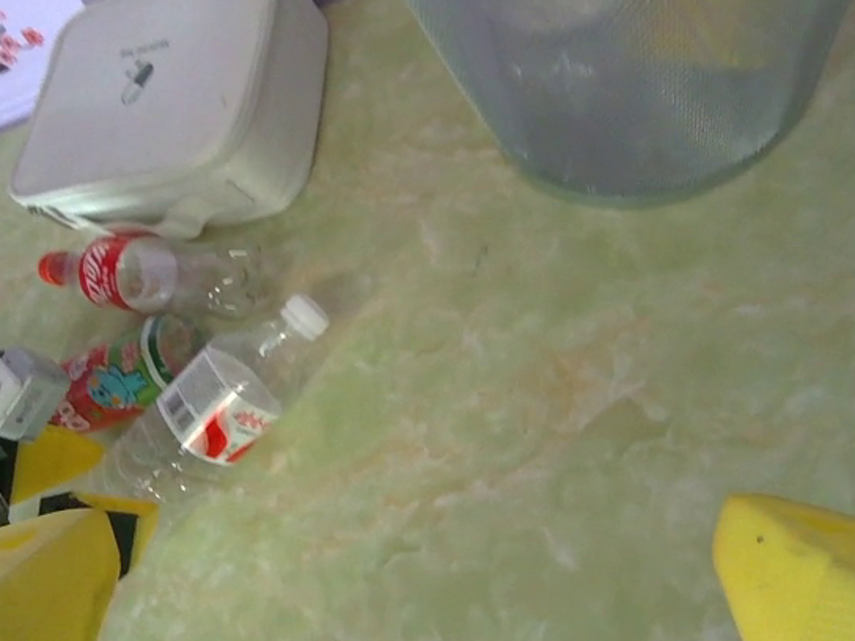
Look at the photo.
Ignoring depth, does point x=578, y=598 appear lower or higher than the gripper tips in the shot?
Lower.
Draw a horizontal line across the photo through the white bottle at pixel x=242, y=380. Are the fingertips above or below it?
Below.
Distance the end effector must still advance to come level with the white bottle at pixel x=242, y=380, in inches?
10.7 in.
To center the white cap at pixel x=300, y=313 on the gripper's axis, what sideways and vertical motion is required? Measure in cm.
7.0 cm to the left, 11.3 cm down.
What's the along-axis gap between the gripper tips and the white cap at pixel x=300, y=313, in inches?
11.7 in.
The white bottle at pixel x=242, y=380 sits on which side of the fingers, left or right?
Left.
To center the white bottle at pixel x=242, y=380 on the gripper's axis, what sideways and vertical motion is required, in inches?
4.2 in to the left, 5.9 in down.
